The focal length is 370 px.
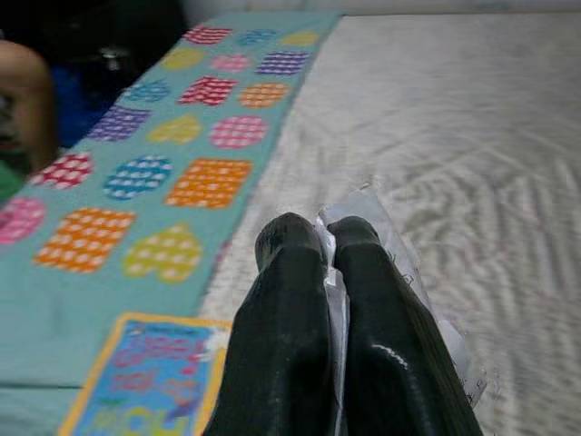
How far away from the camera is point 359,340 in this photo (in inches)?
2.37

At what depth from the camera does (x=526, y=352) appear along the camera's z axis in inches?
16.48

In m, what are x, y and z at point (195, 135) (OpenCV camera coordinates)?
(-0.211, -0.176, 0.815)

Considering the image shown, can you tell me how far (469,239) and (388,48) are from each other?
2.269 ft

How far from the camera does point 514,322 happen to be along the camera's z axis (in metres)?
0.445

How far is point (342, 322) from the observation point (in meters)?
0.063

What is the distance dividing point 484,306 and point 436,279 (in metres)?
0.066

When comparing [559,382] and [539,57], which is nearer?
[559,382]

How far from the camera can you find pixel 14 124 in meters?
0.997

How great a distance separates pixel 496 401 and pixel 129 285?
0.494 metres

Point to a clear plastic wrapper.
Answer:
[378,213]

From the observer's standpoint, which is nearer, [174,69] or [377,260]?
[377,260]

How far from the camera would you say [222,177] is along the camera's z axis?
2.315 feet

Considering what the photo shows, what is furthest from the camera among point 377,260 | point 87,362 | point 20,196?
point 20,196

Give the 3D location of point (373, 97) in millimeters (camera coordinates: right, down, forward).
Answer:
(192, -273, 852)

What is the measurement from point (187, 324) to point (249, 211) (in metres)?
0.222

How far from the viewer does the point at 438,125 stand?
0.749 m

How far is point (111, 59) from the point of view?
1.214m
